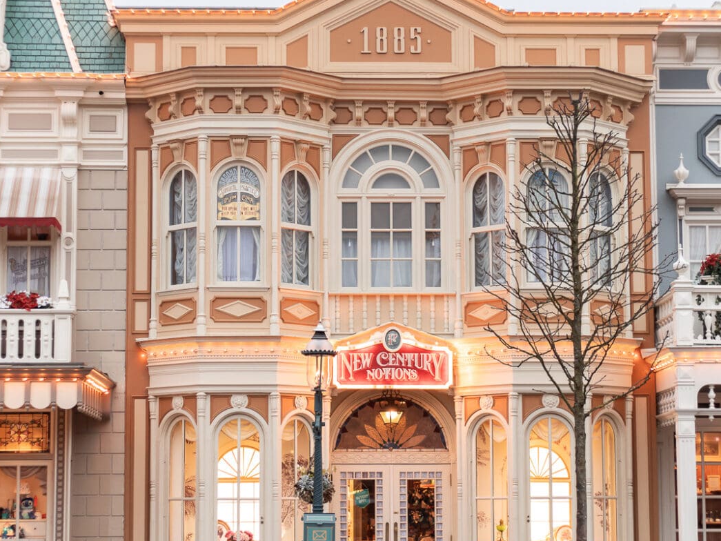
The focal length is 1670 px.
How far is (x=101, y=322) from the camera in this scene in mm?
25790

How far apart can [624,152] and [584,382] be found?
473 centimetres

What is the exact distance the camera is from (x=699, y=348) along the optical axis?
2374 centimetres

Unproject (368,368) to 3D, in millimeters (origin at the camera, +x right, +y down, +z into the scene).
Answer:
(113, 1444, 24702)

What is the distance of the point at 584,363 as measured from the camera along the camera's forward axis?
22563 mm

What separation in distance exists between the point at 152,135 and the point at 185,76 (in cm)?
122

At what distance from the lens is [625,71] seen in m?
26.1

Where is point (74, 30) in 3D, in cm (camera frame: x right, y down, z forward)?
(-460, -386, 2691)

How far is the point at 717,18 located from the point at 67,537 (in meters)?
12.9

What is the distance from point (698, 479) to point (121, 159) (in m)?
10.3

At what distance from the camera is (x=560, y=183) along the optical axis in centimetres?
2526

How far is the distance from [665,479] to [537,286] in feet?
12.5

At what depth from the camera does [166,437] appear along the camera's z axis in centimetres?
2521

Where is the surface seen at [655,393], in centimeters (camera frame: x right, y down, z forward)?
(457, 191, 2576)

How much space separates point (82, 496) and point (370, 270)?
556 centimetres

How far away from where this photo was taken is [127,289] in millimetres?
25811

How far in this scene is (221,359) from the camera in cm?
2481

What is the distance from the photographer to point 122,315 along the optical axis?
25.8 meters
